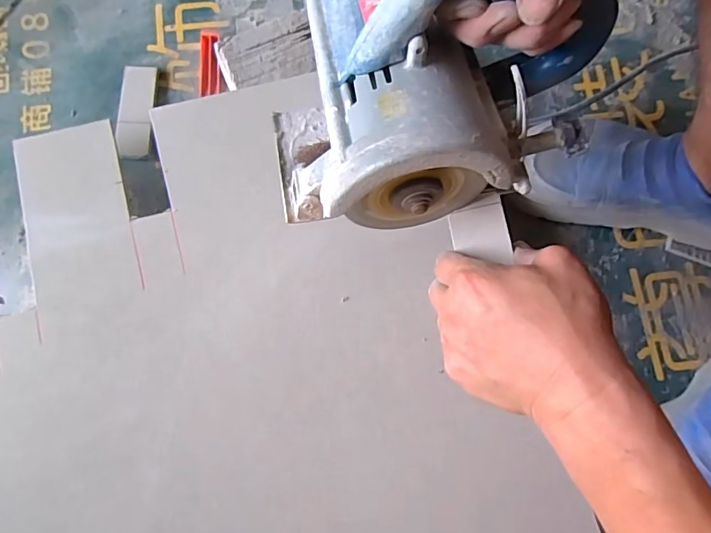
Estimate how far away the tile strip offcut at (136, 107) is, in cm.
52.0
